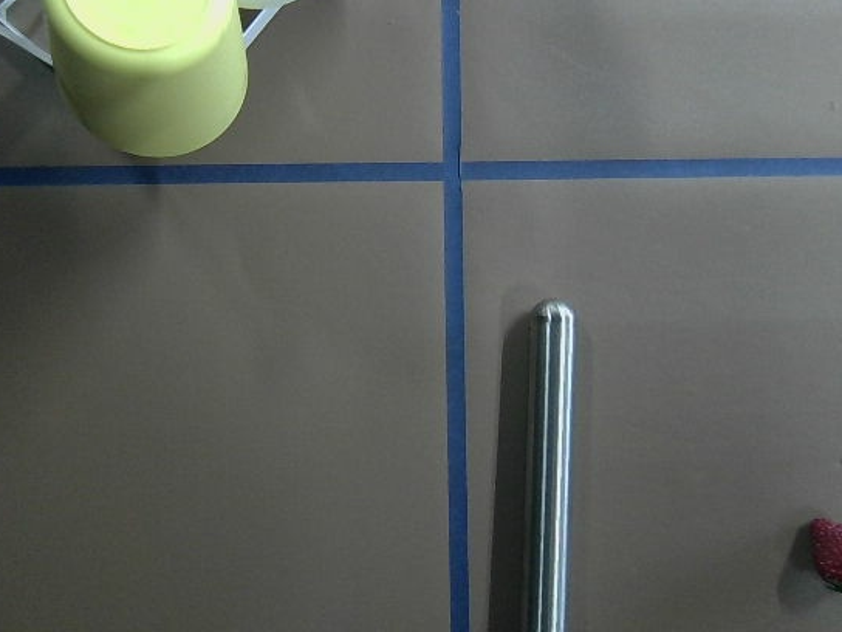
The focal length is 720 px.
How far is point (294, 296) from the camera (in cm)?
37.4
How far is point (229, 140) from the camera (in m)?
0.373
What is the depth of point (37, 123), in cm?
37.0
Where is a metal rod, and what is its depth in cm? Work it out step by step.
Pixel: (551, 326)
Endpoints: (528, 465), (570, 466)
Apparent size = √((570 - 528)² + (466 - 465)²) = 42 px
True size ≈ 2.1 cm
Depth = focal length × true size / apparent size = 720 × 2.1 / 42 = 36.0 cm
